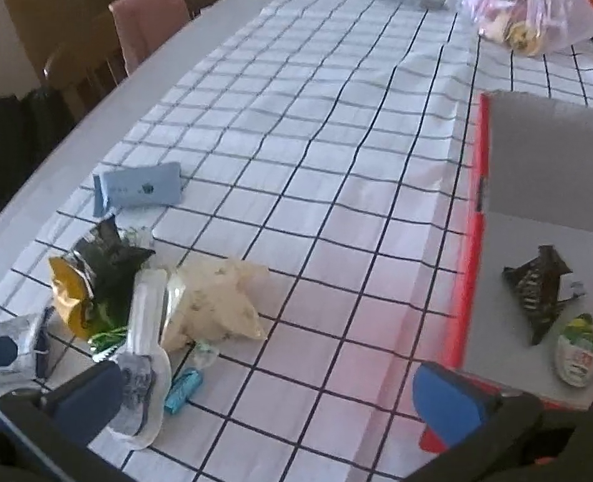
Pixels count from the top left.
quick check: point (510, 318) or the red cardboard box at pixel (468, 282) closer to cam? Of point (510, 318) and the red cardboard box at pixel (468, 282), the one in front from the camera's view is the red cardboard box at pixel (468, 282).
Now find how far point (173, 247) is from the red cardboard box at pixel (468, 282). Between the red cardboard box at pixel (468, 282) and point (173, 247), the distance is 253 mm.
Need the farther of point (207, 366) and point (283, 195) from the camera. Measured from the camera, the farther of point (207, 366) and point (283, 195) is point (283, 195).
